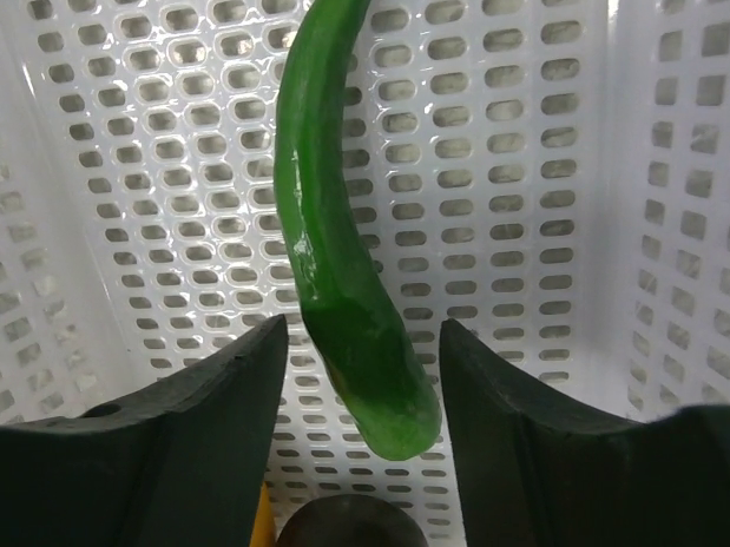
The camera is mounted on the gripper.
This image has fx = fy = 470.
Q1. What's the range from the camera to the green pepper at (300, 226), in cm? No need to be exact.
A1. 13 cm

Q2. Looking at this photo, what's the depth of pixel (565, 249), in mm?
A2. 149 mm

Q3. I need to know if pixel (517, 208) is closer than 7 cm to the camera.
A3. no

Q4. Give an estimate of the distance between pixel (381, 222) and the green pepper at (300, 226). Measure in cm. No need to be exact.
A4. 4 cm

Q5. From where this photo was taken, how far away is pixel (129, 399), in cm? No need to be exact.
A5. 9 cm

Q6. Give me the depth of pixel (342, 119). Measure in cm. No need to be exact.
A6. 13 cm

